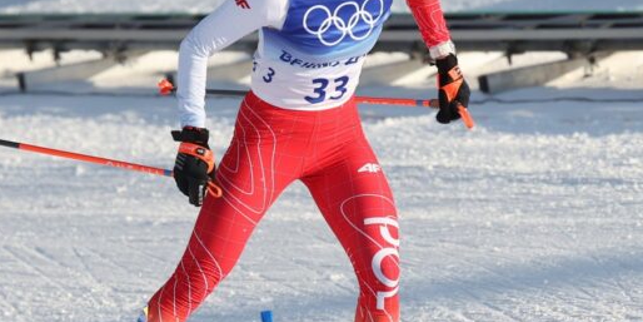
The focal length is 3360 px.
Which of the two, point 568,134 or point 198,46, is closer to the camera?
point 198,46

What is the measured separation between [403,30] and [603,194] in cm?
890

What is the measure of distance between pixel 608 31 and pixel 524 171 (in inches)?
216

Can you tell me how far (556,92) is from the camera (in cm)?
2374

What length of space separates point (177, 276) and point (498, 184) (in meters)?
8.25

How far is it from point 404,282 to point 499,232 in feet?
5.22

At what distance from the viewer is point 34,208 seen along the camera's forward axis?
19.2m

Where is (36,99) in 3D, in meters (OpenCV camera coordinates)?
(-2.27, -0.49, 26.83)

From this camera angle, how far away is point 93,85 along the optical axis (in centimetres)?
2764

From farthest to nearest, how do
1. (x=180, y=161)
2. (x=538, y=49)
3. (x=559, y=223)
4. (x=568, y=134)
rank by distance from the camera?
(x=538, y=49) → (x=568, y=134) → (x=559, y=223) → (x=180, y=161)

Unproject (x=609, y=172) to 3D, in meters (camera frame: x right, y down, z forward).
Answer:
(1.60, 0.06, 18.65)

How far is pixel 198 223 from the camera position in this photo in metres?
10.5

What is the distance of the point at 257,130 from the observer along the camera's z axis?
415 inches

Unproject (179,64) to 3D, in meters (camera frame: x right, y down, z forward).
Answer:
(-0.44, -0.30, 10.34)

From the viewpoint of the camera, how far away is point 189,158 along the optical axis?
10053 millimetres

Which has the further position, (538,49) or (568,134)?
(538,49)

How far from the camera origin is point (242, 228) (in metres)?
10.4

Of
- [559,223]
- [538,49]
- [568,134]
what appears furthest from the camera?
[538,49]

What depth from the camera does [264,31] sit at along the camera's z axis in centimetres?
1035

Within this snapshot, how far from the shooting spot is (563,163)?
19360 millimetres

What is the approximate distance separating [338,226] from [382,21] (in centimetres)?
66

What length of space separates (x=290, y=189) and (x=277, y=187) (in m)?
8.67

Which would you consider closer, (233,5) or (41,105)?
(233,5)
